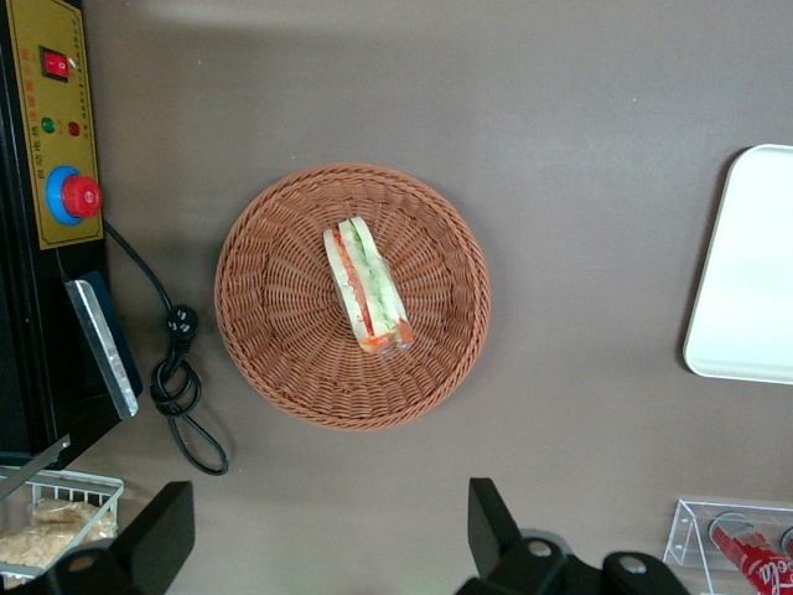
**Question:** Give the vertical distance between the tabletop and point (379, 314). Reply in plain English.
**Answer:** Point (379, 314) is 12.0 centimetres above the tabletop.

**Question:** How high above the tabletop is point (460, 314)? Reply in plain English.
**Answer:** Point (460, 314) is 2.7 centimetres above the tabletop.

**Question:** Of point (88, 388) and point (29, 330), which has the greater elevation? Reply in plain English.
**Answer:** Of point (88, 388) and point (29, 330), point (29, 330) is higher.

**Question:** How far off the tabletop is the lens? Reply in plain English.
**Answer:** The camera is 54.8 centimetres above the tabletop.

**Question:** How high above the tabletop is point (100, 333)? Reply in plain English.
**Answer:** Relative to the tabletop, the height of point (100, 333) is 9.9 centimetres.

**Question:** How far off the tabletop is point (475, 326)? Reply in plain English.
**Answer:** Measured up from the tabletop, point (475, 326) is at 5.5 centimetres.

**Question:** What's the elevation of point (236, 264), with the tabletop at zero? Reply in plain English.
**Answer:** Measured up from the tabletop, point (236, 264) is at 4.4 centimetres.

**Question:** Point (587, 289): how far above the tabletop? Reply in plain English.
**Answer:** Measured up from the tabletop, point (587, 289) is at 0.0 centimetres.

